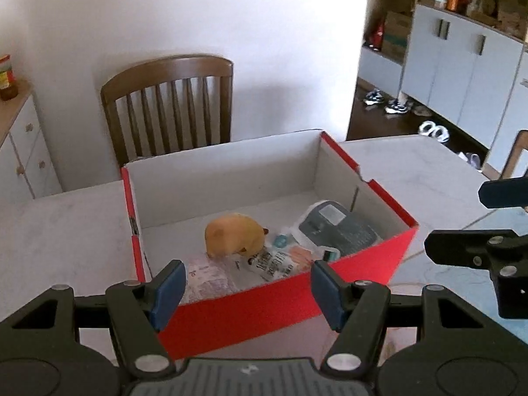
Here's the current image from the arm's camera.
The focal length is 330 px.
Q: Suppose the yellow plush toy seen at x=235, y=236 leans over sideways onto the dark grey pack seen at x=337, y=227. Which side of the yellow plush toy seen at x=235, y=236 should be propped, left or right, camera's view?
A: Right
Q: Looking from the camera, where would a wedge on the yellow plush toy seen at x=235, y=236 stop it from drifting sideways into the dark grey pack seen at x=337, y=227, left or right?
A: Right
